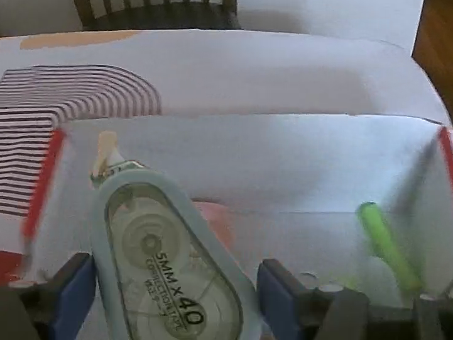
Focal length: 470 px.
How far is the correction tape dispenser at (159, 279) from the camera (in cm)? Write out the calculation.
Actual size ≈ 3.9 cm
Opposite edges: (99, 292), (236, 263)
Size in the image = √((236 − 99)² + (292 − 263)²) = 140 px
Distance from the camera = focal length × actual size ÷ size in the image = 470 × 3.9 ÷ 140 = 13.1 cm
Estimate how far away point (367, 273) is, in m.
0.334
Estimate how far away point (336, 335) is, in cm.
7.5
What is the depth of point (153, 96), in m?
0.475
